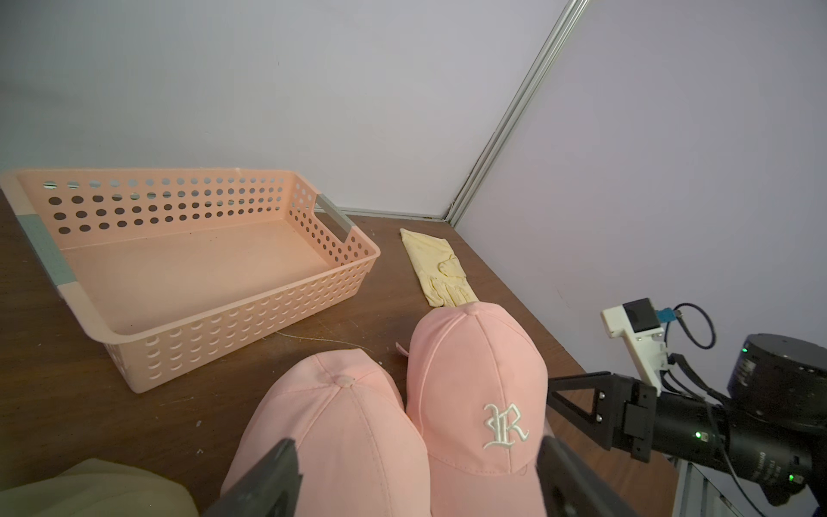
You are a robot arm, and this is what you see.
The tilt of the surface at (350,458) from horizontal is 9°.
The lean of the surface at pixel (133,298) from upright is 89°.
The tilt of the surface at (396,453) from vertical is 69°.
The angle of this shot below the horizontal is 29°.
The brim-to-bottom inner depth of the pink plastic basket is 0.080 metres.
